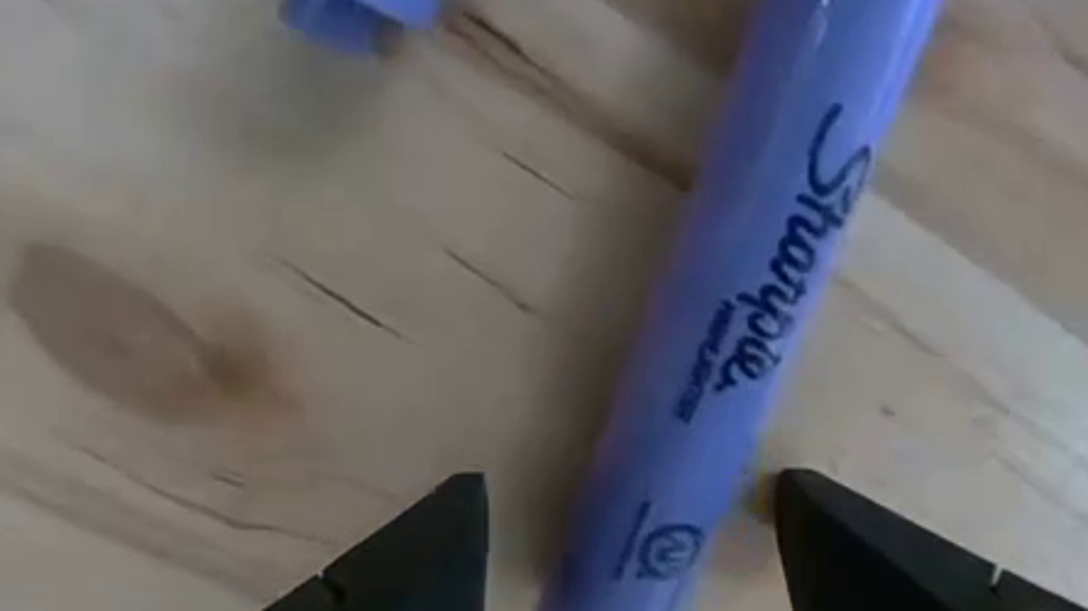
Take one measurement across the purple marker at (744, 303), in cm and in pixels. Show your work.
Physical size ≈ 1.7 cm
Endpoints: (665, 275), (805, 326)
Size in pixels = √((805 - 665)² + (326 - 275)²) = 149 px
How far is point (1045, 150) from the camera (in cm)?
9.5
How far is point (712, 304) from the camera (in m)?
0.087
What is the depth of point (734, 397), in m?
0.090
